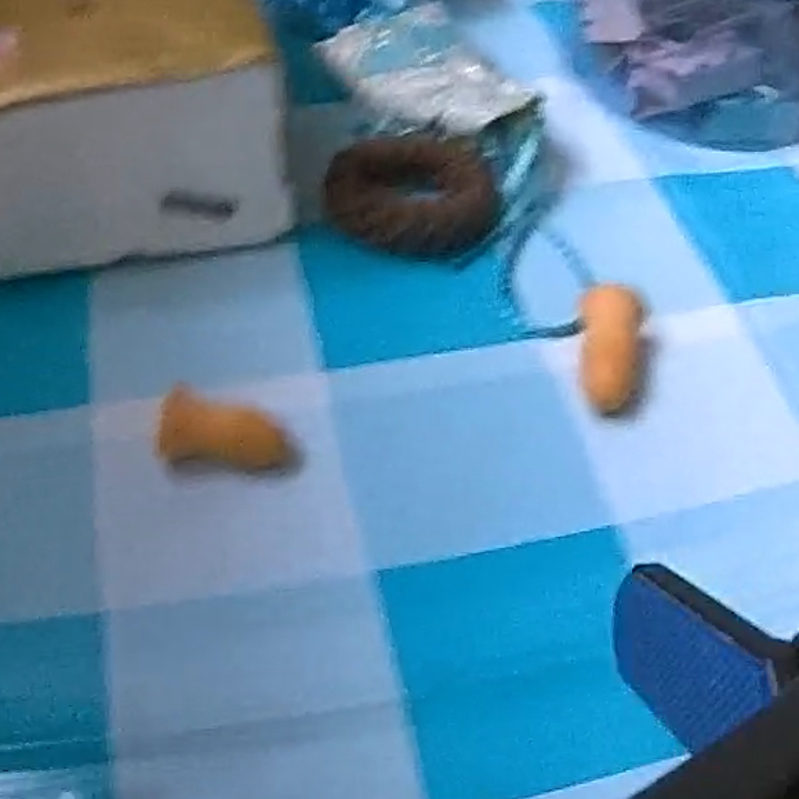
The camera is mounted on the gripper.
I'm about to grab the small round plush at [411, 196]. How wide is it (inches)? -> 1.9
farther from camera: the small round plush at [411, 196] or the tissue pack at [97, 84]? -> small round plush
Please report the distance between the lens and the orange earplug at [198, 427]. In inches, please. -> 8.8
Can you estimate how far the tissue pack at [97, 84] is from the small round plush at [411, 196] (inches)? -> 3.8
